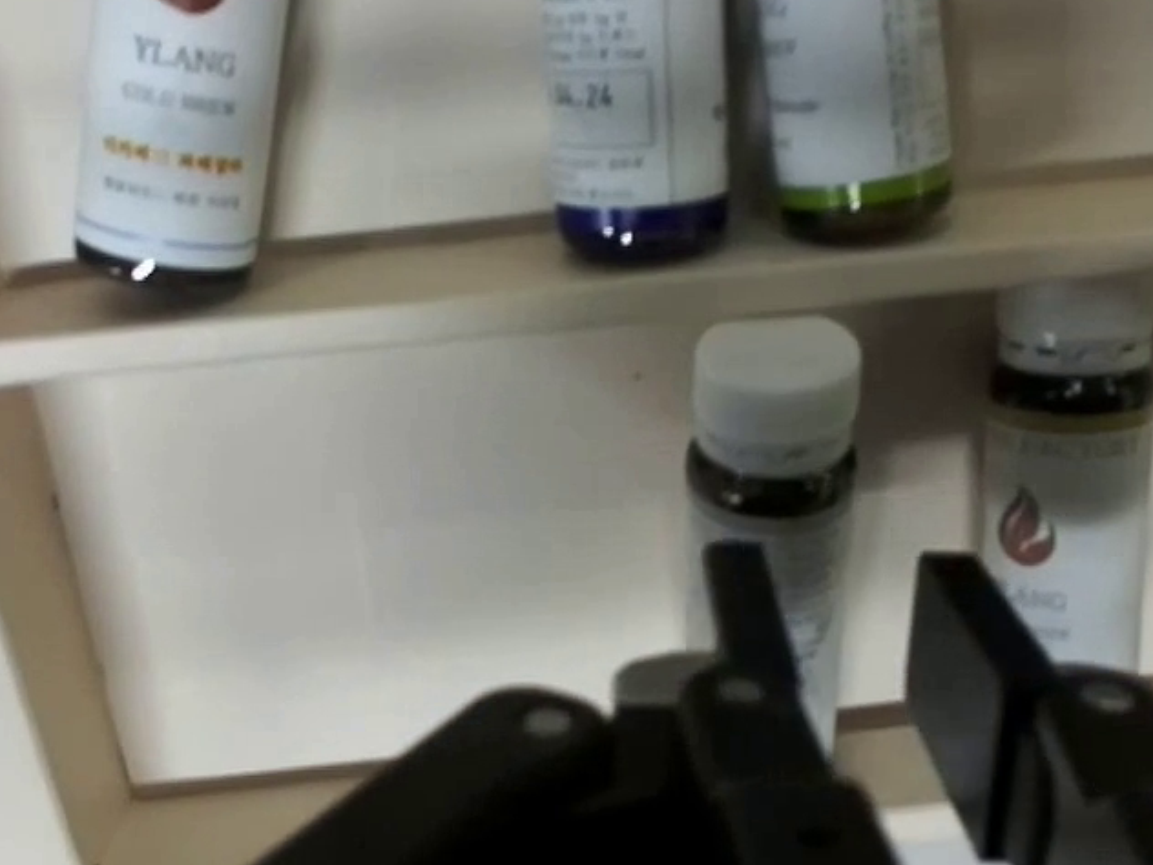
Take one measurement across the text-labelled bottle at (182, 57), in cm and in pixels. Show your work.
Real span ≈ 2.3 cm
Opposite edges: (91, 50), (279, 65)
Apparent span = √((279 - 91)² + (65 - 50)²) = 189 px
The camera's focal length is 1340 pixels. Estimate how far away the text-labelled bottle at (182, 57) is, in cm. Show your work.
Distance from the camera = focal length × real span / apparent span = 1340 × 2.3 / 189 = 16.3 cm
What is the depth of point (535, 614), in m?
0.223
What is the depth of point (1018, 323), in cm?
19.5
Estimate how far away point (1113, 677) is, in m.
0.130
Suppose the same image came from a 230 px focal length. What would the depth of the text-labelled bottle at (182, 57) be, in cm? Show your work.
Distance from the camera = focal length × real span / apparent span = 230 × 2.3 / 189 = 2.8 cm
